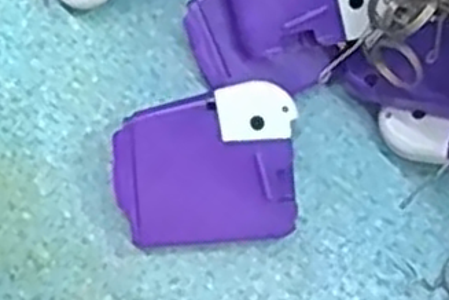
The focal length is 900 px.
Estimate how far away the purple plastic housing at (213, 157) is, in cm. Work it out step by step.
Opposite edges: (112, 166), (293, 166)
True size ≈ 6.2 cm
Size in pixels = 293 − 112 = 181 px
Depth = focal length × true size / size in pixels = 900 × 6.2 / 181 = 30.8 cm
